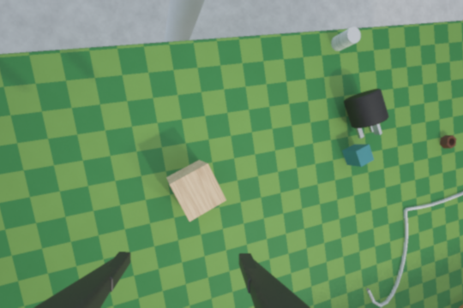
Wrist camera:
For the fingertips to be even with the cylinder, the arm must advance 6.4 inches.
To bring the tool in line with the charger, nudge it right.
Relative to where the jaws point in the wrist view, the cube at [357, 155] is 2.4 inches up.
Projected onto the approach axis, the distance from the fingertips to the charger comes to 6.3 inches.
